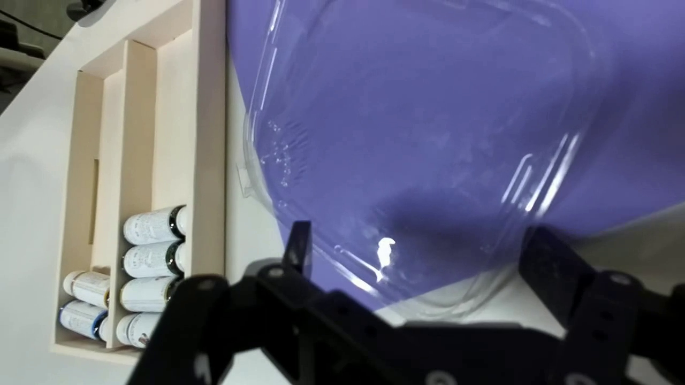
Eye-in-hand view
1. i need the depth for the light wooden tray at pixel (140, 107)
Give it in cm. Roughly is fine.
32
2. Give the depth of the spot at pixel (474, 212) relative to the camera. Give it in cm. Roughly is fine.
18
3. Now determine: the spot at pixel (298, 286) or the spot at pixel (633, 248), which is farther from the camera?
spot at pixel (633, 248)
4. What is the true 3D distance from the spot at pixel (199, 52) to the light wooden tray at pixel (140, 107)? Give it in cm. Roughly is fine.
9
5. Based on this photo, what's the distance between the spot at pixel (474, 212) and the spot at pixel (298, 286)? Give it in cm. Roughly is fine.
10
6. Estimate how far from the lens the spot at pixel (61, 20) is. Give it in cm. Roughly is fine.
250
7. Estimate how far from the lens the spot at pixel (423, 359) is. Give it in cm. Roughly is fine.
7
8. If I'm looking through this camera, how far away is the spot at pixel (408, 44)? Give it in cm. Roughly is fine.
21
